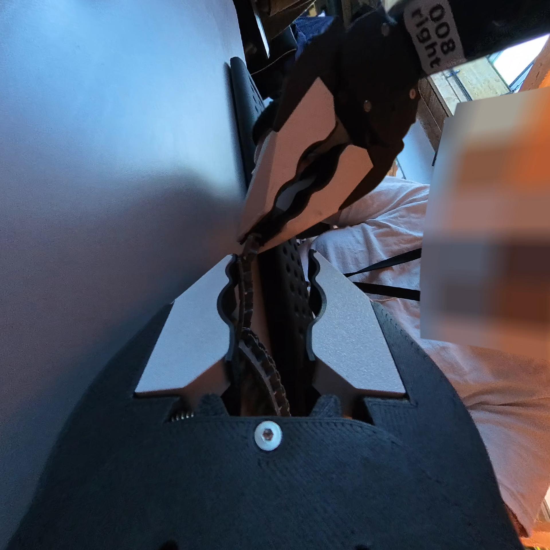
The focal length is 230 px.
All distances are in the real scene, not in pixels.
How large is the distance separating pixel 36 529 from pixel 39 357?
42 mm

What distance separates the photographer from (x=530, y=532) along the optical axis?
0.230 m

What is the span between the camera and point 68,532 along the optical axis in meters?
0.039

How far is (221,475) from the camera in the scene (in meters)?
0.045

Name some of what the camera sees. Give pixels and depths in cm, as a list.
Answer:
- white garment (387, 238): 38.9 cm
- grey tabletop (104, 178): 10.2 cm
- dark toothed link strip (246, 297): 13.1 cm

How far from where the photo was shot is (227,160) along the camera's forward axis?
232mm

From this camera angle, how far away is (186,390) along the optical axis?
0.207ft

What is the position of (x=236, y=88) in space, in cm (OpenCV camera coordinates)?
(-5.0, -24.4, 30.1)

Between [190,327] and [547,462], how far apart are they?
0.414 meters

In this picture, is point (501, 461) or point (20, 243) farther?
point (501, 461)

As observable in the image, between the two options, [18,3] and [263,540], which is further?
[18,3]

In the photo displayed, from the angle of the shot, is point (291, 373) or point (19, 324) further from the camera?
point (291, 373)

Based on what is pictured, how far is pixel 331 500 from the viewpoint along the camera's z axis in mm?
41

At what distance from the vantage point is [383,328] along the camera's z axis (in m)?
0.081

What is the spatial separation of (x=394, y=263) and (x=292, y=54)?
114.2 cm

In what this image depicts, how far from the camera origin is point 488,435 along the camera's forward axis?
269 millimetres

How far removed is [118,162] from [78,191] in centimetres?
3.0

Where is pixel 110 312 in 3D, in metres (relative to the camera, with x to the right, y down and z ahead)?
(-0.063, 0.014, 0.088)
